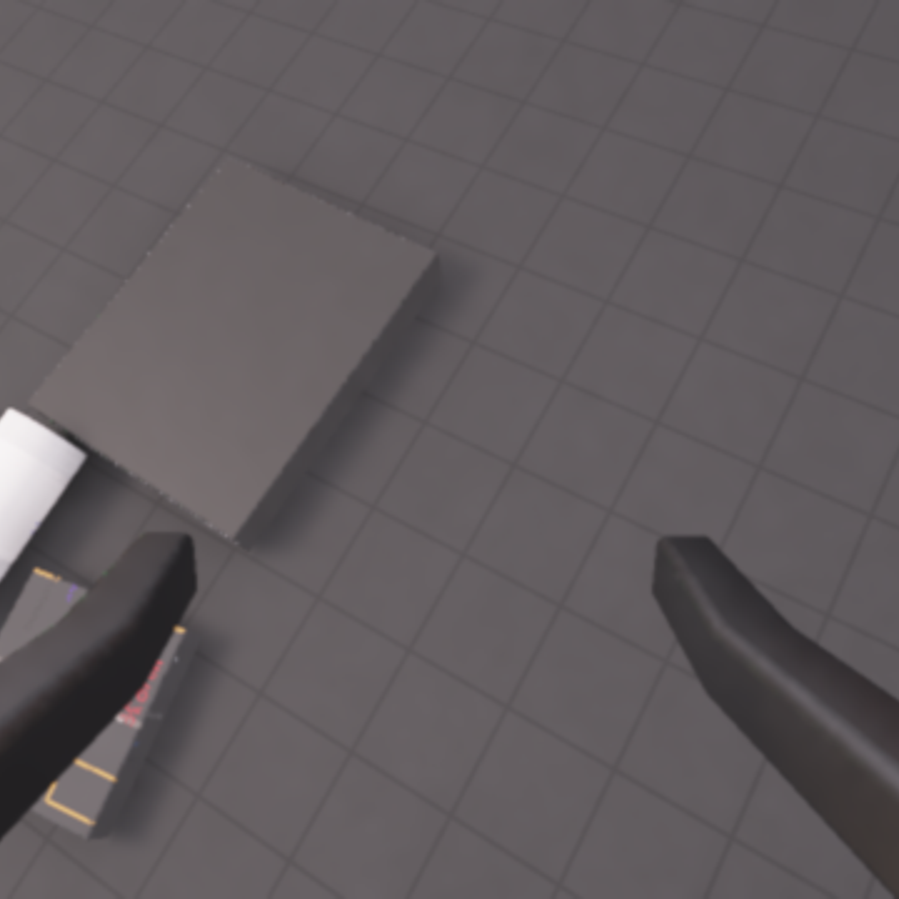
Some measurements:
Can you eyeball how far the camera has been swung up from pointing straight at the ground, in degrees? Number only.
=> 23
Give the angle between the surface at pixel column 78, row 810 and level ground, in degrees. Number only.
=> 0
